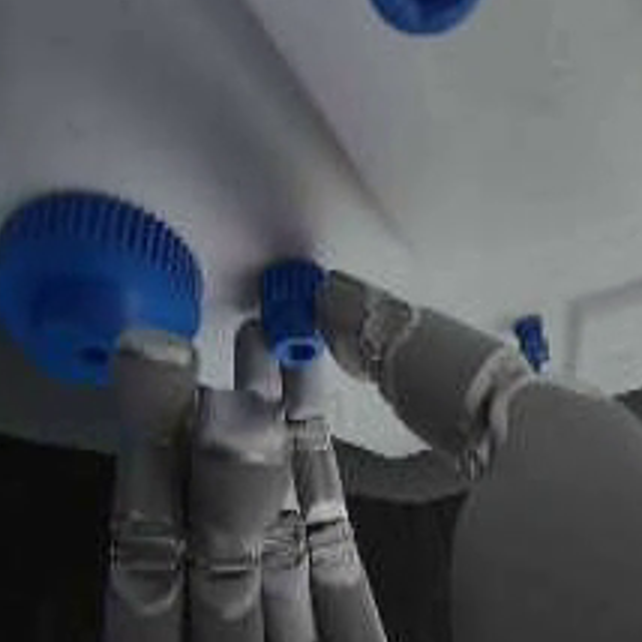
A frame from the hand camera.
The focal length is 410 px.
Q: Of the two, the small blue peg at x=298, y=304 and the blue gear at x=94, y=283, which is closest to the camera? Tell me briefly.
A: It's the blue gear.
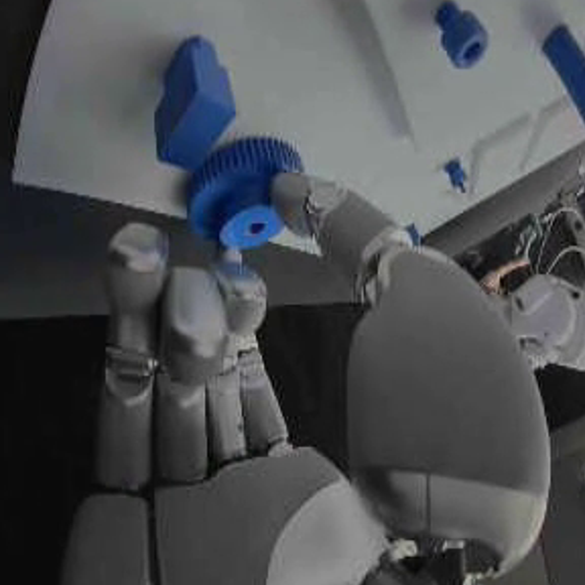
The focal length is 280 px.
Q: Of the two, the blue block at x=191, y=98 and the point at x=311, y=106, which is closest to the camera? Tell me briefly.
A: It's the blue block at x=191, y=98.
